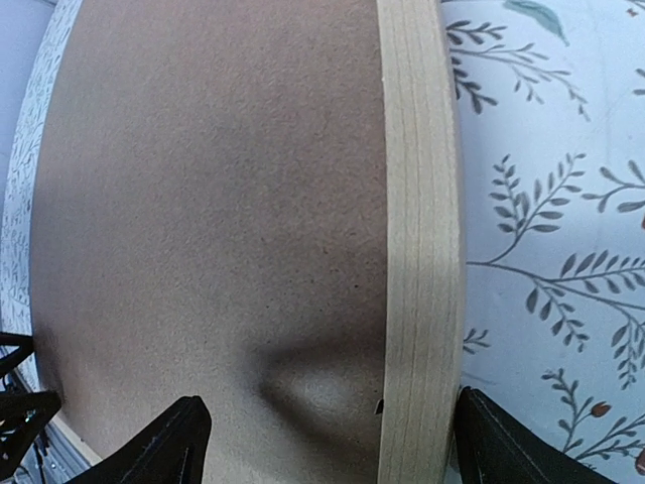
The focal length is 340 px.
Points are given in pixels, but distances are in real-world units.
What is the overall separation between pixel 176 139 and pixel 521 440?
0.551ft

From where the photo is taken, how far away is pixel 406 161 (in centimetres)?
8.6

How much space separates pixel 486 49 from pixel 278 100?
0.075m

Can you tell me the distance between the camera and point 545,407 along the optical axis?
0.270 ft

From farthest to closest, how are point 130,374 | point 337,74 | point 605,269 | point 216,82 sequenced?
point 130,374, point 216,82, point 337,74, point 605,269

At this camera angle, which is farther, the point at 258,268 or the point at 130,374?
the point at 130,374

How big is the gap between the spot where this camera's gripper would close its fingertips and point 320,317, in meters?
0.031

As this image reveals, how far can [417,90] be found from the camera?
0.086m

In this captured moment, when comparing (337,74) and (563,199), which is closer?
(563,199)

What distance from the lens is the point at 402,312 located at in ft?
0.280

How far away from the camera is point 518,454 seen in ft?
0.184

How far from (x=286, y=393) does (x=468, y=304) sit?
6.9 cm

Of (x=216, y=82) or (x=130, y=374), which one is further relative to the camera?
(x=130, y=374)

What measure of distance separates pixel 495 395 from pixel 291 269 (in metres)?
0.077

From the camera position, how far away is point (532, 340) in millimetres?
87

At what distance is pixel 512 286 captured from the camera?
3.58 inches

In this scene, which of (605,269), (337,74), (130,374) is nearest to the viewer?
(605,269)

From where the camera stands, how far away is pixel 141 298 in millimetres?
153

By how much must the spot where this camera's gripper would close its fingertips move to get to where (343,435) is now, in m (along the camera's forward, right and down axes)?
(0.009, 0.005, 0.013)

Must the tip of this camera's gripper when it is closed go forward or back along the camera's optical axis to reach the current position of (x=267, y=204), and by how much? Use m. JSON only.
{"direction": "forward", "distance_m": 0.023}

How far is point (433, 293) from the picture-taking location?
0.267ft

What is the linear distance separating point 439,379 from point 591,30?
0.404 feet

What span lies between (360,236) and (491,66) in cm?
7.2

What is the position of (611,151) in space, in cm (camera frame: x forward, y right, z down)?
(7.6, 8.7, -2.7)

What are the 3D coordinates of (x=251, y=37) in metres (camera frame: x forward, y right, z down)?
(0.124, -0.030, -0.084)

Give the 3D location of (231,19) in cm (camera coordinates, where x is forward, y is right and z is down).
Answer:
(13.2, -4.3, -10.1)

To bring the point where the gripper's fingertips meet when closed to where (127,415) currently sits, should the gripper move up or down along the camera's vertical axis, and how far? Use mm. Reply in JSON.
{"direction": "down", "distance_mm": 50}
